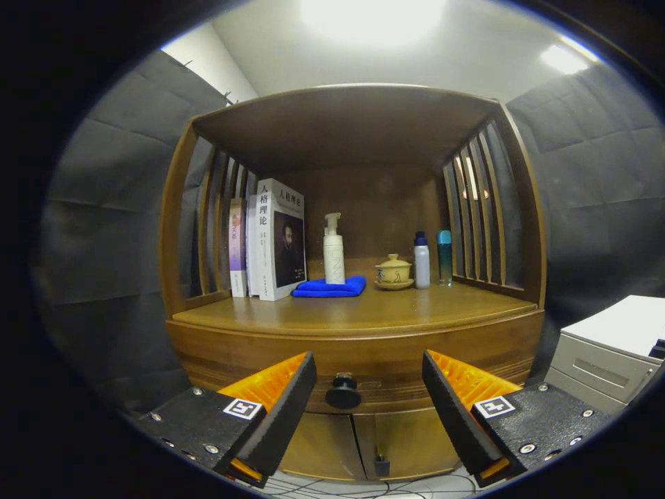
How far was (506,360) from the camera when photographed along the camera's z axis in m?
0.195

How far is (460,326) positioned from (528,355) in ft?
0.465

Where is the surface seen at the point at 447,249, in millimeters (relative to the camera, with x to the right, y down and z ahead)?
(262, -3, 476)

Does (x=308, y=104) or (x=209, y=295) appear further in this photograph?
(x=209, y=295)

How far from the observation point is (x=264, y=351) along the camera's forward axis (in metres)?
0.235

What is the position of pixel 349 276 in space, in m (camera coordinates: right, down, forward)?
(0.043, 0.082, 0.589)

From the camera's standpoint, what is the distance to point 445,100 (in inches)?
10.77

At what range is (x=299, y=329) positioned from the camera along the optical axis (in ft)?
0.790

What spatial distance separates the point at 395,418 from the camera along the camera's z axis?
0.192 m

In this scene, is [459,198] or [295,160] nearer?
[459,198]

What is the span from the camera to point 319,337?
0.231 m

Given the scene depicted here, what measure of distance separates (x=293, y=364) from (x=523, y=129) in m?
1.521

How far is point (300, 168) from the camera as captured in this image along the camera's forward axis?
59.6 centimetres

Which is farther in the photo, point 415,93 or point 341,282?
point 341,282

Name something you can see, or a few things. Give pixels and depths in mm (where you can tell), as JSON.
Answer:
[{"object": "white pump bottle", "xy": [333, 249], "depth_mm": 496}, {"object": "countertop stand books", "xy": [274, 240], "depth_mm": 434}, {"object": "lidded tea cup", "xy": [394, 272], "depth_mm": 452}, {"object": "dark round knob", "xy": [343, 393]}, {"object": "folded blue cloth", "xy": [328, 287], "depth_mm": 440}]

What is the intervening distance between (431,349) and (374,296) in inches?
8.00

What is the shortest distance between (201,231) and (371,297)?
35.2cm

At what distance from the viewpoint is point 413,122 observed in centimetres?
36.1
